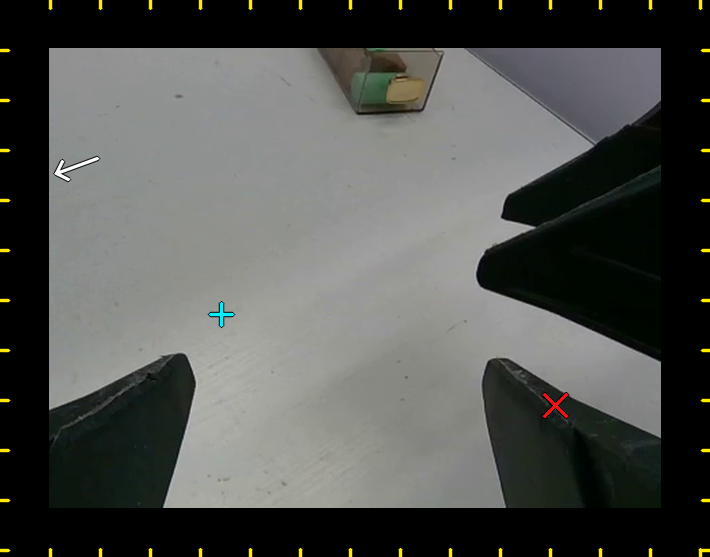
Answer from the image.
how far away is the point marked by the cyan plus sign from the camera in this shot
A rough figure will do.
Roughly 0.36 meters.

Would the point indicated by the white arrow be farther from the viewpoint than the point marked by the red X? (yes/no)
Yes.

